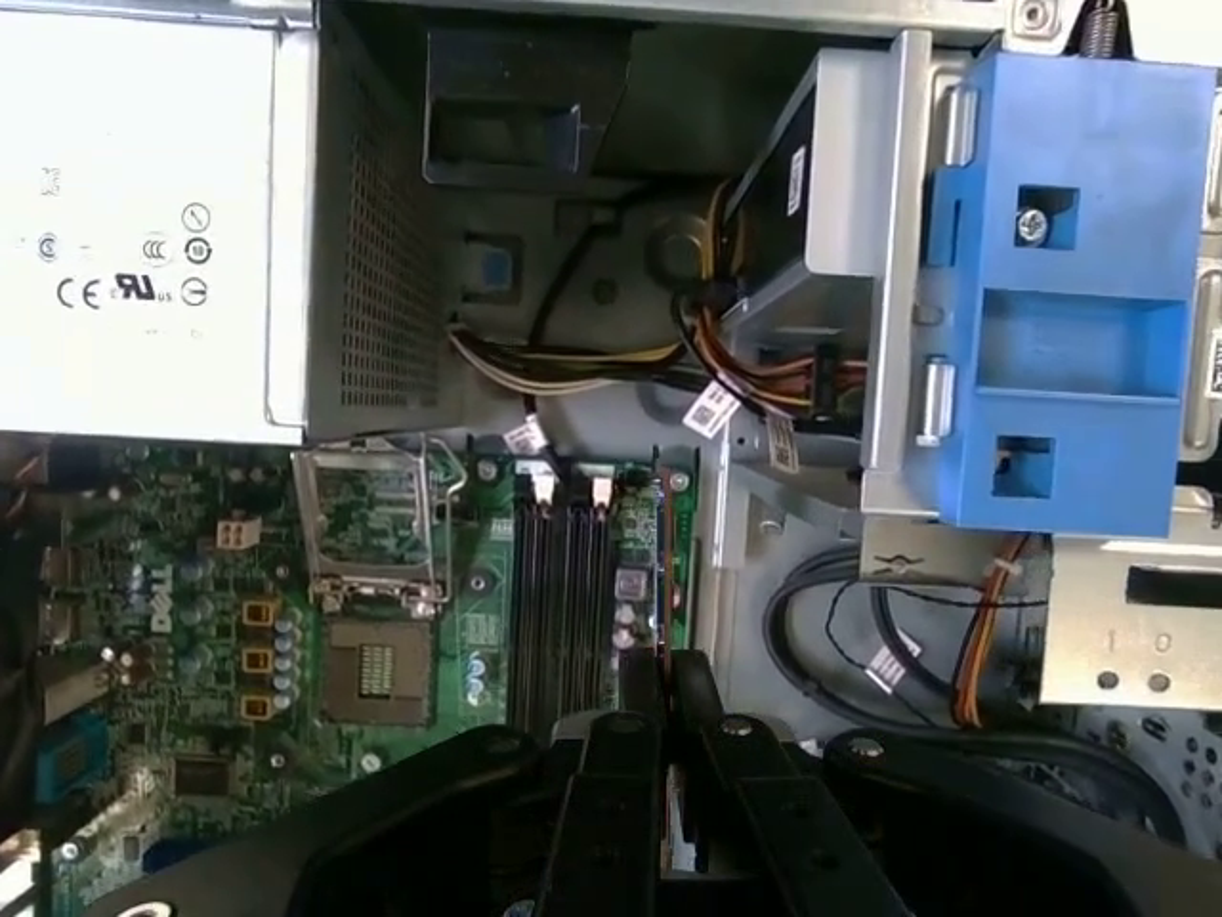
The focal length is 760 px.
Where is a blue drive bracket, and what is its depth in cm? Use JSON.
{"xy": [1066, 228], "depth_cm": 13.2}
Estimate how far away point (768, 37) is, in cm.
13.6
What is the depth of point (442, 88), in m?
0.14
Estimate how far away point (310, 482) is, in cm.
26.5
